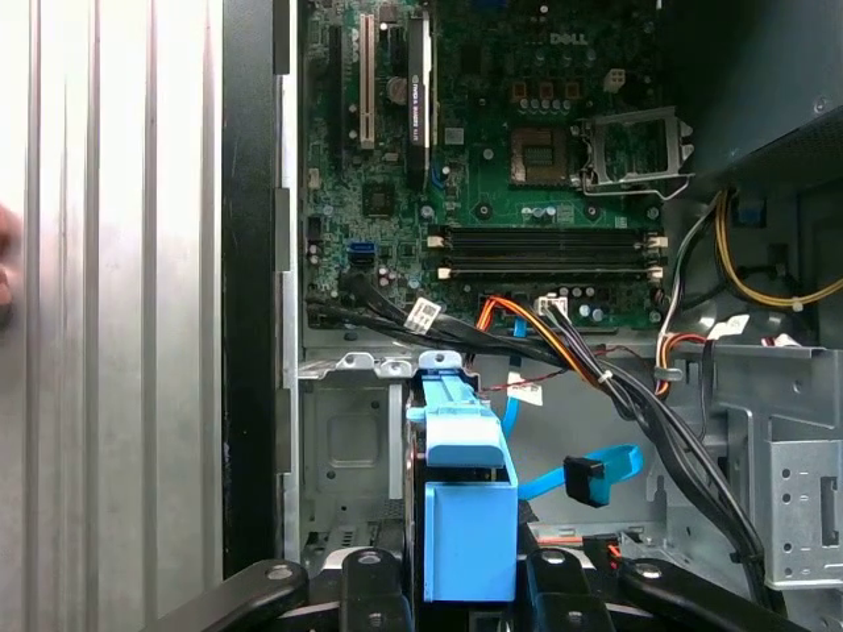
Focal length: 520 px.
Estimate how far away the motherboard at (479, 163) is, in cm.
34.2
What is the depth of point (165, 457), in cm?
35.9
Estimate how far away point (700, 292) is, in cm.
37.0
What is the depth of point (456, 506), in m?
0.114
